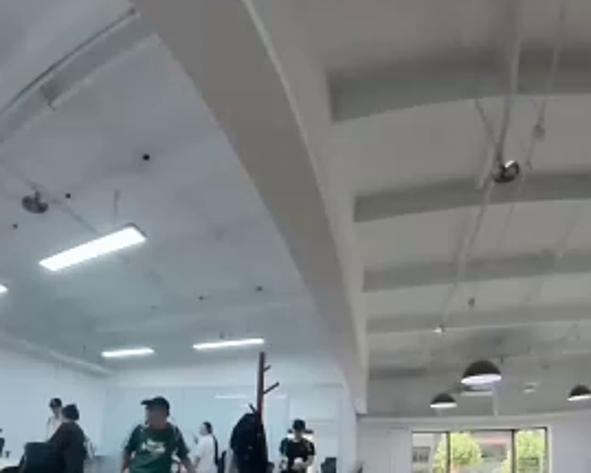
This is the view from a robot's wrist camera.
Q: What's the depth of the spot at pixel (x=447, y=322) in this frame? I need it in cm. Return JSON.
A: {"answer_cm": 543}
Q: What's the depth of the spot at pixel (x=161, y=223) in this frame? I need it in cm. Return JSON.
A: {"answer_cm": 355}
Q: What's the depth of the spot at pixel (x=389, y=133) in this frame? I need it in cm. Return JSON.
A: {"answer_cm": 298}
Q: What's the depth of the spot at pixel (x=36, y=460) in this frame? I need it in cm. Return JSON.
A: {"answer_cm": 92}
